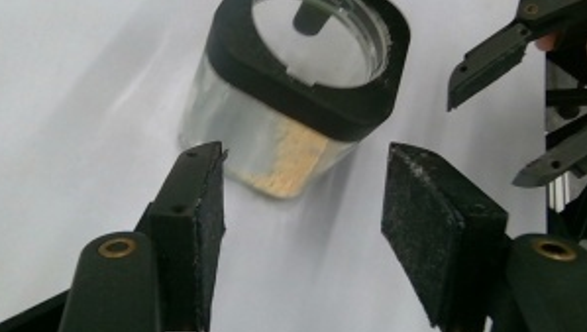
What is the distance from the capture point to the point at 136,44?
22.5 centimetres

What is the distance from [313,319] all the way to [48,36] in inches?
7.53

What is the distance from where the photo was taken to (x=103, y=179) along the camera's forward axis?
7.41 inches

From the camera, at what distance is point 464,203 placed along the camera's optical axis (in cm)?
7.8

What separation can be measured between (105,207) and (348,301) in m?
0.12

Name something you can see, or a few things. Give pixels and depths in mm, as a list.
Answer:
- yellowish powder (285,160): 188 mm

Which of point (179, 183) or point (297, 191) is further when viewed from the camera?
point (297, 191)

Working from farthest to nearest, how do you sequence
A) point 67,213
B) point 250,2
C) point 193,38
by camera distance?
point 193,38 → point 67,213 → point 250,2

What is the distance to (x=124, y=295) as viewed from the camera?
6.0cm

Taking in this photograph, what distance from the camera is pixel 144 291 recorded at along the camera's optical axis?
62 millimetres

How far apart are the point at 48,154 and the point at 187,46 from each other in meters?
0.10

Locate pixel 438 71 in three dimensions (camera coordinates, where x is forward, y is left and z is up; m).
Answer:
(0.315, -0.104, 0.068)

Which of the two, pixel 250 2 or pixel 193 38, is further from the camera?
pixel 193 38

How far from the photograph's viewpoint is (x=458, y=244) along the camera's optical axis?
7.5 centimetres

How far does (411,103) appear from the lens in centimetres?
29.1

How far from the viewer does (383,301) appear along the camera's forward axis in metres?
0.22

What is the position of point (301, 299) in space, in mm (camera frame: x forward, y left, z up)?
(204, -3, -64)

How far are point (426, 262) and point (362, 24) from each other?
12.9 cm
